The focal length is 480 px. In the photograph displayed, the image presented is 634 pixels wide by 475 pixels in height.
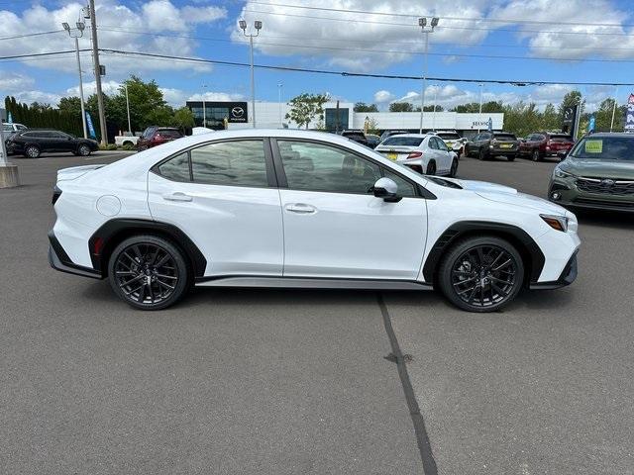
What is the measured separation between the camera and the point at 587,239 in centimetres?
733

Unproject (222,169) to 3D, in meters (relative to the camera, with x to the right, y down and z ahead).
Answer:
(-0.83, -0.60, 4.20)

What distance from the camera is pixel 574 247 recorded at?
426cm

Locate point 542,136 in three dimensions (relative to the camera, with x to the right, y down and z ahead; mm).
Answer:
(13048, -5879, 27578)

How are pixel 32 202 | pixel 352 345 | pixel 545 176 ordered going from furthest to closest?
pixel 545 176 > pixel 32 202 > pixel 352 345

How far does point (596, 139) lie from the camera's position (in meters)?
9.37

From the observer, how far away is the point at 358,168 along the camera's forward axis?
13.7 ft

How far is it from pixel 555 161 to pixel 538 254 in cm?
2698

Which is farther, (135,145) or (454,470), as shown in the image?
(135,145)

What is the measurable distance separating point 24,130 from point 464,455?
33160 millimetres

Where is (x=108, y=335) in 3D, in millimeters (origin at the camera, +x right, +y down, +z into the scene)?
(-1668, 789, 3811)

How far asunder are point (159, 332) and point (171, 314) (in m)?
0.38

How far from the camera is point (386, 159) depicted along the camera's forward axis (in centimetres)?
421

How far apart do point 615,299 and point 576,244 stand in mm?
961

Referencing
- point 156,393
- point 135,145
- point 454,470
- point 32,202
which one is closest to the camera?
point 454,470

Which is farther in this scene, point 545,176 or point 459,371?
point 545,176

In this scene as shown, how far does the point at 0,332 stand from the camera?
3.84 meters

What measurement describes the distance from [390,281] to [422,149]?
9672 millimetres

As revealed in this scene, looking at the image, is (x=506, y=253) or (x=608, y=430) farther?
(x=506, y=253)

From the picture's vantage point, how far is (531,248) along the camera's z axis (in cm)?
418

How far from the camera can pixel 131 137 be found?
4450 cm

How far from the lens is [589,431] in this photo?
265cm

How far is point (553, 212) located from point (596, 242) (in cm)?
356
